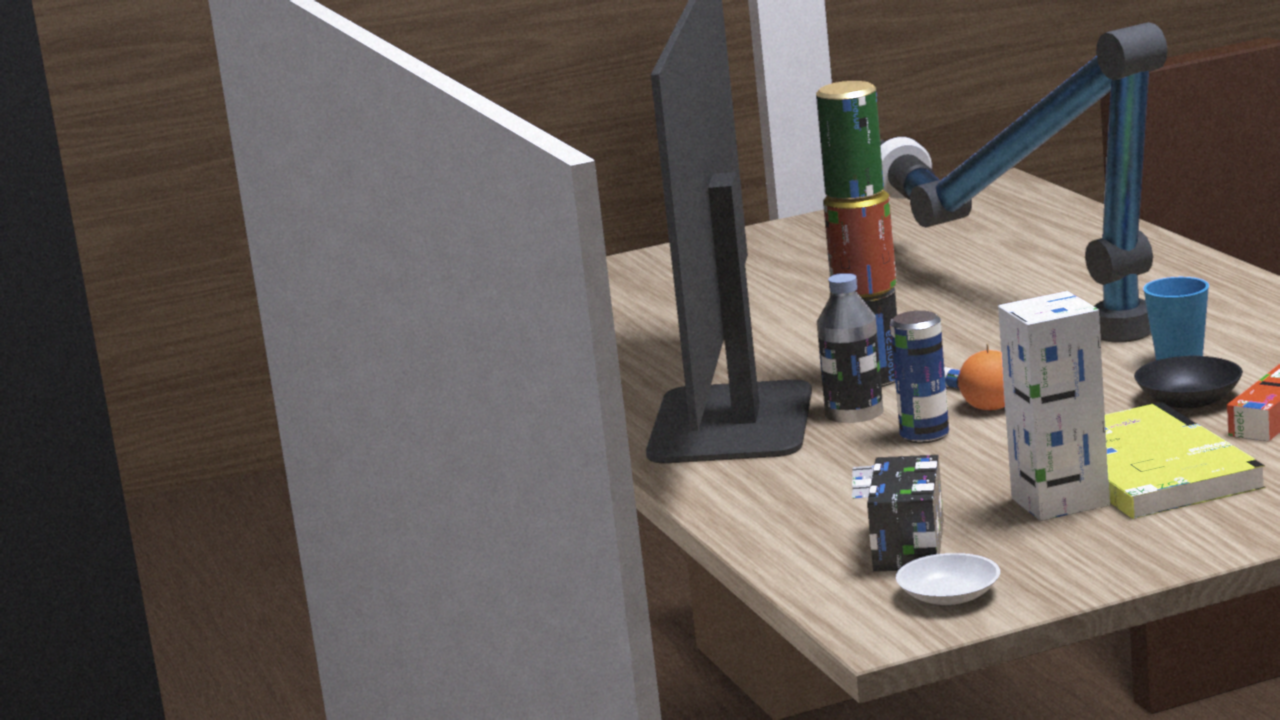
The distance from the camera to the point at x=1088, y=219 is 3.53 meters.
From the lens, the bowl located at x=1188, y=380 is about 2.89 meters away.
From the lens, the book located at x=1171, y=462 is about 2.63 meters away.
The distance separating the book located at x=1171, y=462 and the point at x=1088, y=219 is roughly 0.94 meters.
